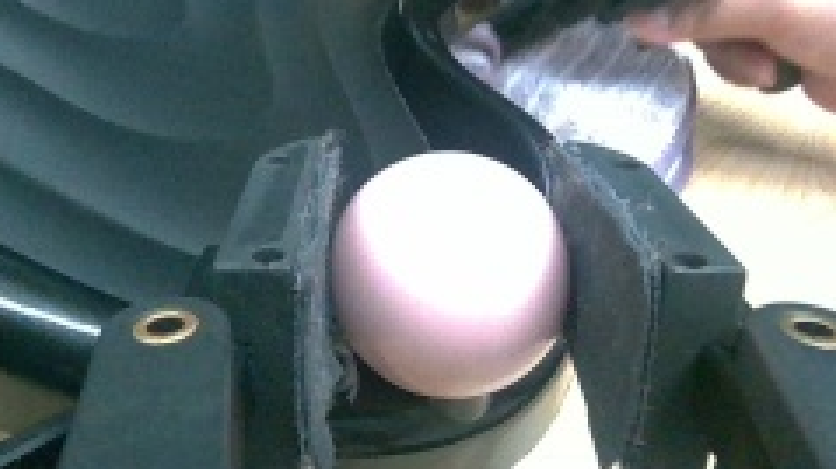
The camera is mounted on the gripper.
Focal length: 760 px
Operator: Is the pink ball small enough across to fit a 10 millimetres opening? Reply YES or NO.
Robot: NO
